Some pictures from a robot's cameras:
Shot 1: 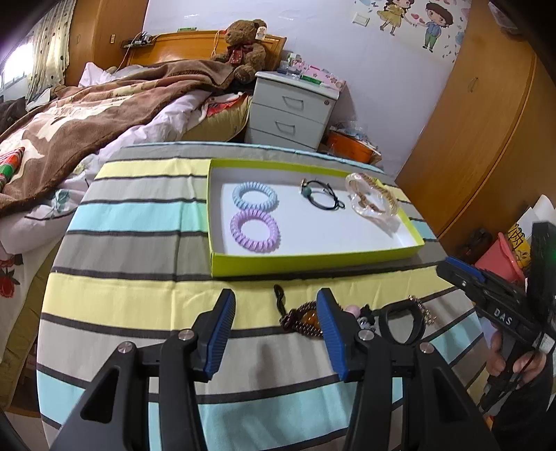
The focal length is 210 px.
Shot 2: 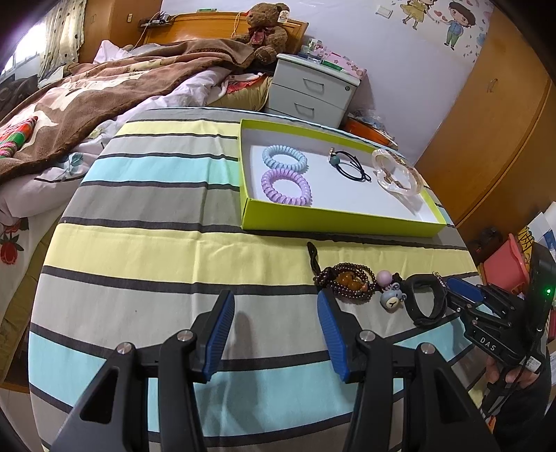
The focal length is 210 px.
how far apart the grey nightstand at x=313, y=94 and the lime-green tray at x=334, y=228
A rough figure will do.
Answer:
92 centimeters
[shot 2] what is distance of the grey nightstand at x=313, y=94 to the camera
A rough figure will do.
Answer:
82 centimeters
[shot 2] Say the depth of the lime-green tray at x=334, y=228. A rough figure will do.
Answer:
19 centimeters
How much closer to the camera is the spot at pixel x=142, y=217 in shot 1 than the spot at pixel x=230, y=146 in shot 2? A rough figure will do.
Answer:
4 centimeters
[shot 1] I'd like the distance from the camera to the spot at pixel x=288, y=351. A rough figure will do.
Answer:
16 centimeters
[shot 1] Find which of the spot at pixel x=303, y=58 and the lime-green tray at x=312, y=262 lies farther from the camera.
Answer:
the spot at pixel x=303, y=58
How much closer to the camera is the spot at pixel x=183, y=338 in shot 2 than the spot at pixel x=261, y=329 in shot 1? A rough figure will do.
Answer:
9 centimeters
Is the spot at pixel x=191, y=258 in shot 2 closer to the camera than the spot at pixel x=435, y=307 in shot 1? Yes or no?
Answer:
yes
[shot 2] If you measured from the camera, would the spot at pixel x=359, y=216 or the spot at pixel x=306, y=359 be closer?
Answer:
the spot at pixel x=306, y=359
